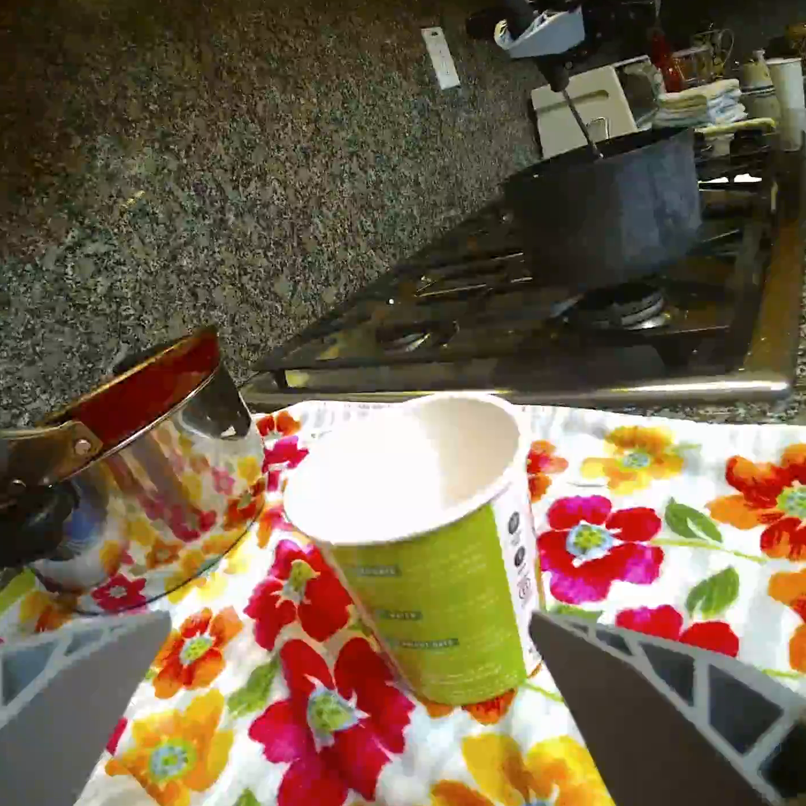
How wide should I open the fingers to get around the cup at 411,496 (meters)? approx. 0.067 meters
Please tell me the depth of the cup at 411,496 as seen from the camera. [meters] approx. 0.227 meters
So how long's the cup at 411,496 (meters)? approx. 0.113 meters
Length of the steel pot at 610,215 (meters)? approx. 0.136 meters
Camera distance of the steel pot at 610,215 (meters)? approx. 0.381 meters
